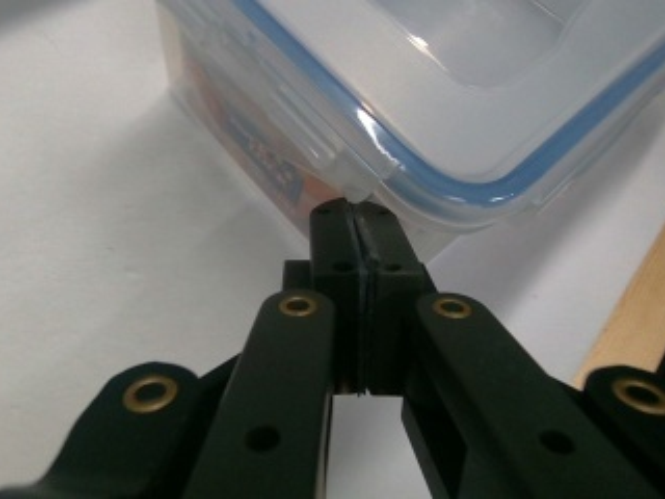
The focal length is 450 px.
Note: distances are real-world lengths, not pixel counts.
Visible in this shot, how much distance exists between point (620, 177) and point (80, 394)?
0.217m

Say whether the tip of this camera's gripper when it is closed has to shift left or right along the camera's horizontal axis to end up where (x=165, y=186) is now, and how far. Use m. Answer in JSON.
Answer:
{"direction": "left", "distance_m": 0.061}

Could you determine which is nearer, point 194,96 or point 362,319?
point 362,319

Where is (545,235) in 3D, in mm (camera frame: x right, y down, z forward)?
(80, -5, 172)

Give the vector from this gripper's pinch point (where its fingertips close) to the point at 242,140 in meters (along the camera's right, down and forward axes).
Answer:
(-0.035, -0.037, 0.031)

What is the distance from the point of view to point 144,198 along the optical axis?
142 millimetres

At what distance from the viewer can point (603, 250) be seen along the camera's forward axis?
0.175m

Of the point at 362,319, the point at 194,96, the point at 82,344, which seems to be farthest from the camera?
the point at 194,96

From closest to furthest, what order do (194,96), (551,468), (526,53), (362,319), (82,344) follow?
(551,468)
(362,319)
(82,344)
(194,96)
(526,53)

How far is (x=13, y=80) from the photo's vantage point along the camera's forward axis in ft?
0.494

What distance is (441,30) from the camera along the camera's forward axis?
0.694 ft

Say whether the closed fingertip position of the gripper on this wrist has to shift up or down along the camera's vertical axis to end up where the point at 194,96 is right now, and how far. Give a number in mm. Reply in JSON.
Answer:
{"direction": "up", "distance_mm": 53}

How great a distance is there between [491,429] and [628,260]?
156 millimetres

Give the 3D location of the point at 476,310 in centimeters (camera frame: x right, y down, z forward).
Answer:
(2.4, 1.0, 7.7)

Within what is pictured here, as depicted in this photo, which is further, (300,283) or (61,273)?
(61,273)

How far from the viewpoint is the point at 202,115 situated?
0.153m

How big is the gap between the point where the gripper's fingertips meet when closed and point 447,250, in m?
0.058

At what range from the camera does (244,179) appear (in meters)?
0.154

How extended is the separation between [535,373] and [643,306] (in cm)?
13.9

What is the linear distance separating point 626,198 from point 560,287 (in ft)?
0.200

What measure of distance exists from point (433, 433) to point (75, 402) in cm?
9.3

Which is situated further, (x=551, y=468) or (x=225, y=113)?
(x=225, y=113)

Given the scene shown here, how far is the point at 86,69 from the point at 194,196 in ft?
0.215

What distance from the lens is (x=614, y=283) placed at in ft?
0.556

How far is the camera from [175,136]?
155 millimetres

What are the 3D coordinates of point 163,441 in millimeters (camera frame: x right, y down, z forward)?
(-20, 23, 53)

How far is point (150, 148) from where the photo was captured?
5.93 inches
